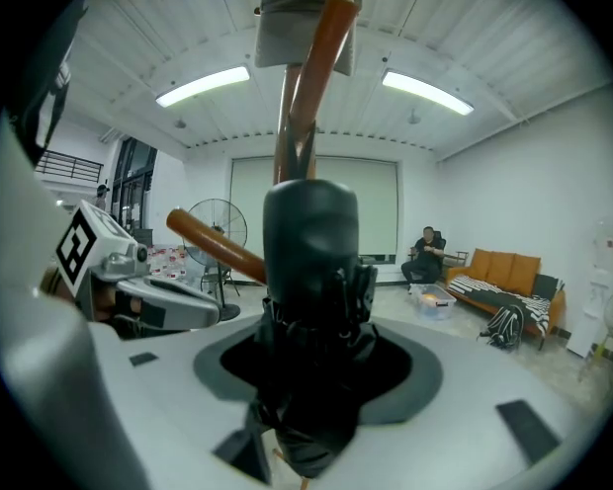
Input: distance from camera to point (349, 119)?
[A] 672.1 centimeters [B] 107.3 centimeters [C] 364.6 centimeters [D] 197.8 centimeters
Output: D
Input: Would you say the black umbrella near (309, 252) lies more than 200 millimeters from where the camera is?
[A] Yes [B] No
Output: B
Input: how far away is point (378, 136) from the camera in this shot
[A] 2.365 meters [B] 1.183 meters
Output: A
